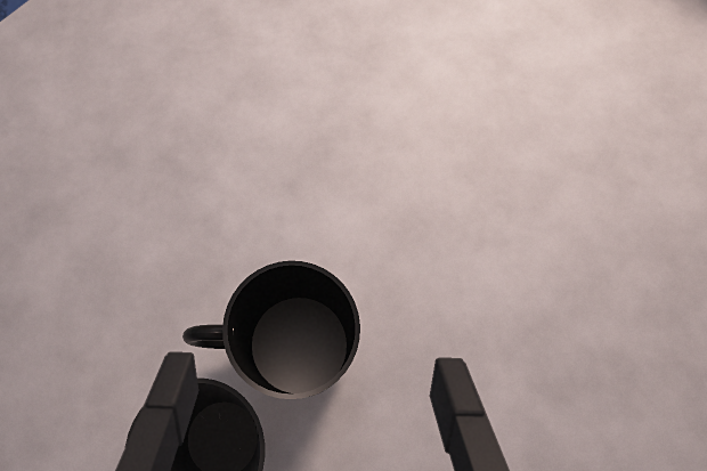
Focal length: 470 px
After going 50 cm forward, am I still short of the mug at column 286, row 330?
no
How far laterally do the gripper fingers have to travel to be aligned with the mug at column 286, row 330? Report lengths in centimeters. A rough figure will do.
left 2
Along the approach direction, how far is the cup at column 213, row 452 past the fingertips? Report lengths in centimeters. A rough figure will do.
14
what's the forward distance to point column 212, row 66 from the fingertips along the tool axis
Report lengths in centimeters. A rough figure will do.
40
Where do I need to move, side to side and up and down, to be pointing at the cup at column 213, row 452? Report lengths in centimeters. A rough figure will do.
left 8, down 21
how far ahead along the gripper direction is point column 233, row 283
Report lengths in centimeters. A rough figure will do.
24
Exercise: find the lateral displacement from the fingertips to point column 9, row 419. Report lengths in centimeters. A rough figure will do.
left 25
Is point column 233, row 283 located on the left relative to the gripper in this image?
yes
